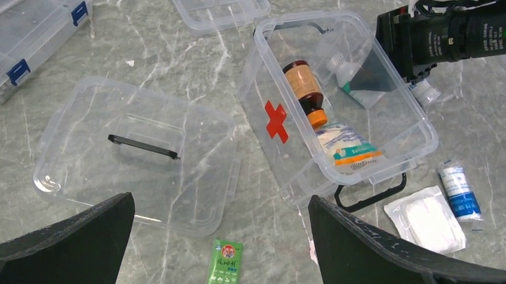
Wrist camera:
[request] If the brown bottle at x=305, y=88 tows the green sachet at x=224, y=266 behind it, which way is the pair heading in the image, left or right?
[reply] Right
[request] Reading the picture like a line of English text, which of the brown bottle at x=305, y=88 or the green sachet at x=224, y=266 would you reach last?
[reply] The brown bottle
[request] Turn the image upside down: which of the green sachet at x=224, y=266 or the brown bottle at x=305, y=88 would now appear lower?
[reply] The brown bottle
